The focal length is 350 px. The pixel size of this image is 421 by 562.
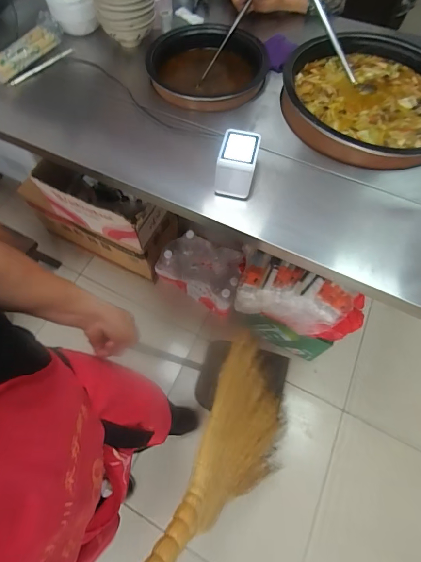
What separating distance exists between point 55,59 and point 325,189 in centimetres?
91.3

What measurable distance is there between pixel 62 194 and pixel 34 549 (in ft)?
3.094

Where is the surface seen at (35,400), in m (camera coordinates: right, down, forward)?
(-0.159, 0.104, 0.332)

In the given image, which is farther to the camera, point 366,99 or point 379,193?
point 366,99

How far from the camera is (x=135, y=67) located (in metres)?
0.937

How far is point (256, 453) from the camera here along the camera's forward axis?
1068 mm

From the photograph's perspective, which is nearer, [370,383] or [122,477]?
[122,477]

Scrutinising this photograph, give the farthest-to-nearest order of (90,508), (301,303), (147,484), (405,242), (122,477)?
1. (147,484)
2. (301,303)
3. (405,242)
4. (122,477)
5. (90,508)

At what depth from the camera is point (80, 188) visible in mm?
1194

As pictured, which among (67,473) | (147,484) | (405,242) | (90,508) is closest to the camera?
(67,473)

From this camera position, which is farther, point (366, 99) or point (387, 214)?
point (366, 99)

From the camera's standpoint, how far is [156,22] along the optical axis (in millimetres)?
1012

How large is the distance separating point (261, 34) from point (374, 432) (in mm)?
1423

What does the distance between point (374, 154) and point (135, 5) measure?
771mm

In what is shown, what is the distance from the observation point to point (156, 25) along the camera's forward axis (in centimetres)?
102.1

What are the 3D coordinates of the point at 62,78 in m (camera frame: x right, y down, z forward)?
(-0.446, -0.611, 0.955)

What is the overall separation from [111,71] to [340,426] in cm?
142.6

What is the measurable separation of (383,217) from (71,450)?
2.450ft

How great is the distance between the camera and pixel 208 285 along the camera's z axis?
141.3 cm

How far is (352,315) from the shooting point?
110.9 cm

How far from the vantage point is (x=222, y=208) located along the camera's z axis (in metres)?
0.817

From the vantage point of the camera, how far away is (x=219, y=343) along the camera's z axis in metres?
1.177

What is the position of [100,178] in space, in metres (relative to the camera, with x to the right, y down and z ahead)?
(-0.275, -0.261, 0.837)
